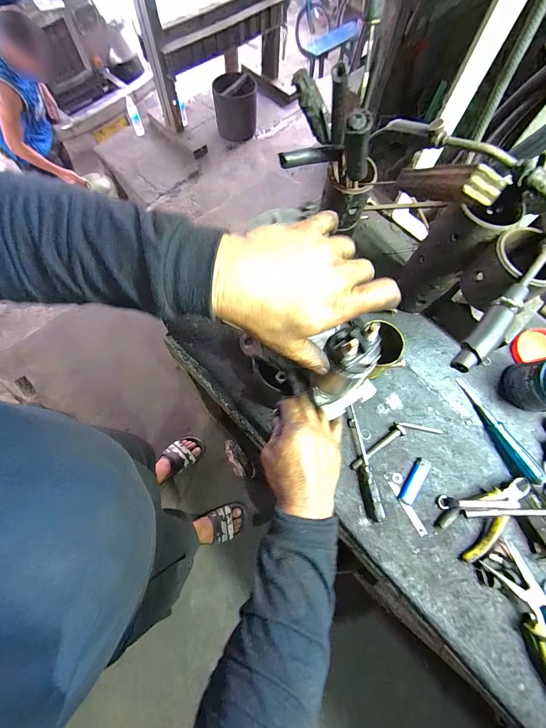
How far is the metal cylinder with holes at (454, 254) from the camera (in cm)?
49.6
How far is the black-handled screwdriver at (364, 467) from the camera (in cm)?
51.0
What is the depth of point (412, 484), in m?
0.502
